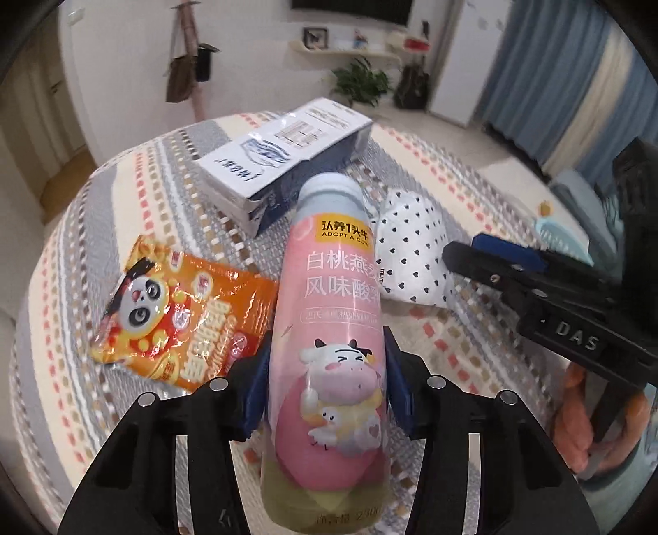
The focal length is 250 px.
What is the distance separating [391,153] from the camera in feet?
0.747

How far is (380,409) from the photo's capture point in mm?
77

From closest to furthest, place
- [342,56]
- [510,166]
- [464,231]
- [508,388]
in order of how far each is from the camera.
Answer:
[508,388] < [464,231] < [510,166] < [342,56]

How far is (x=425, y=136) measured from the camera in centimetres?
178.6

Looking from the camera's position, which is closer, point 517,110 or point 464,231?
point 464,231

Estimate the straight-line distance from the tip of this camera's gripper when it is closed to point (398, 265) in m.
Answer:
0.061

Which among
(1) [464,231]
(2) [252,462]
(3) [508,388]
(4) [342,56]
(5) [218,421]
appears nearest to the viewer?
(5) [218,421]

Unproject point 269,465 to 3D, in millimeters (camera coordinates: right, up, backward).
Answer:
(-21, -66, -67)

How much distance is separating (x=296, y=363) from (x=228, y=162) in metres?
0.128

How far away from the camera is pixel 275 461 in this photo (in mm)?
66

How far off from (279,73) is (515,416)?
1885mm

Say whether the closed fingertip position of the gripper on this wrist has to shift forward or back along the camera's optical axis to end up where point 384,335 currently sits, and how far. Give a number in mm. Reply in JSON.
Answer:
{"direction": "back", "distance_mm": 24}

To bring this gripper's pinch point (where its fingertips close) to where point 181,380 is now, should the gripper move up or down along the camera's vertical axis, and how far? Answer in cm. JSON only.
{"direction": "down", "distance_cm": 2.1}

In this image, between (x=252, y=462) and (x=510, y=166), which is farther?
(x=510, y=166)

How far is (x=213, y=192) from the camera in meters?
0.146

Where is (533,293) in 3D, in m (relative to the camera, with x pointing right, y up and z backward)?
(0.080, -0.008, -0.076)

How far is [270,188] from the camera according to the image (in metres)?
0.143

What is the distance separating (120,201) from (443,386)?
257 mm

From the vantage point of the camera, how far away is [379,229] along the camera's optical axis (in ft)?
0.538

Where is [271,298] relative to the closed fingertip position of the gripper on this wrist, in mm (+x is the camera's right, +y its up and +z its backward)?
(-32, 21, -5)

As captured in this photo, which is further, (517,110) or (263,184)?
(517,110)

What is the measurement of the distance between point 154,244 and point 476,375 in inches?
9.03

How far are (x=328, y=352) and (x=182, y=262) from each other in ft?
0.354

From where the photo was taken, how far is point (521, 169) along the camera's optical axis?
102.9cm

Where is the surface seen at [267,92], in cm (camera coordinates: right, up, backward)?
(-42.5, 122.2, -135.8)

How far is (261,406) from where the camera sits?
0.266 feet

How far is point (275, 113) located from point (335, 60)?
1791mm
